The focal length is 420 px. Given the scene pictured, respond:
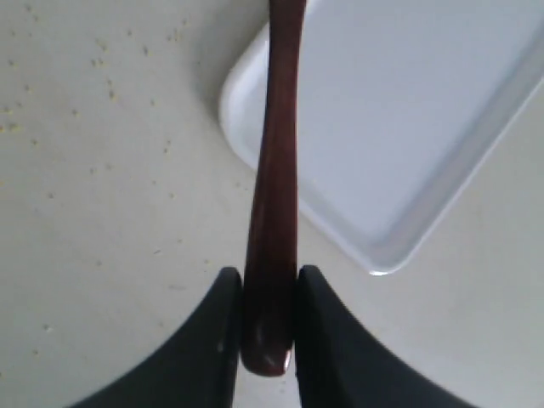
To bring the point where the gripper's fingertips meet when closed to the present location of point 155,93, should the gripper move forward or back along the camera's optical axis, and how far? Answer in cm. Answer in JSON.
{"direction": "forward", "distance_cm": 10.3}

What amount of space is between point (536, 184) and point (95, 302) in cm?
38.3

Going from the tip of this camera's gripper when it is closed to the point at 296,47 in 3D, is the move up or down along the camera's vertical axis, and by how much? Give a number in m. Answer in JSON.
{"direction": "up", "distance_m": 0.070}

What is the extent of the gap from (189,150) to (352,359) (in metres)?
0.183

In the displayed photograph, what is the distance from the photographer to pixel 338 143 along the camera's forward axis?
28.1cm

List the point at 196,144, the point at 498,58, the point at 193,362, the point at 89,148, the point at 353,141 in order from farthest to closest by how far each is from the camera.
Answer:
the point at 498,58 > the point at 353,141 > the point at 196,144 > the point at 89,148 > the point at 193,362

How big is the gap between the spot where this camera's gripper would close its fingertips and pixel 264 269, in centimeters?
2.0

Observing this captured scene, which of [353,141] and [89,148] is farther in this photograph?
[353,141]

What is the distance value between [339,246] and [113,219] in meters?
0.153

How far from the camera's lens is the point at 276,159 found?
110mm

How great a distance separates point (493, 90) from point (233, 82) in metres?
0.219

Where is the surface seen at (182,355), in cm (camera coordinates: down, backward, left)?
(3.0, -7.4, 1.5)

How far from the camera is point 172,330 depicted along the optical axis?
0.858ft

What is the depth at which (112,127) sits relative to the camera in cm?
21.8

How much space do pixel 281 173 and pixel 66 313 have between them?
0.600 feet

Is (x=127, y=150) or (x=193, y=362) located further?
(x=127, y=150)

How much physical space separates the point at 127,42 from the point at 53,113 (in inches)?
1.97

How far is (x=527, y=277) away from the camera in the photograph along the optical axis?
1.409ft

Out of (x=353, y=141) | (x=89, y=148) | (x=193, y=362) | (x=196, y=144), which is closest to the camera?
(x=193, y=362)

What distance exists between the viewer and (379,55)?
275 mm

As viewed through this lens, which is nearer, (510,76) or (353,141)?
(353,141)

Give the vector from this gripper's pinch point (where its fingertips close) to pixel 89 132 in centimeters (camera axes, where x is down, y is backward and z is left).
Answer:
(-5.9, -9.4, 9.1)

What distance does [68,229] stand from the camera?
0.729 ft

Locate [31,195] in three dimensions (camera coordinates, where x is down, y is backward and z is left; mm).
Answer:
(5, -210, 119)

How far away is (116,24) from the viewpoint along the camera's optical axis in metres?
0.206

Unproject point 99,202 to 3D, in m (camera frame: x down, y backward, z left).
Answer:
(0.009, -0.225, 0.091)

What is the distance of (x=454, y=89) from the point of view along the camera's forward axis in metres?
0.312
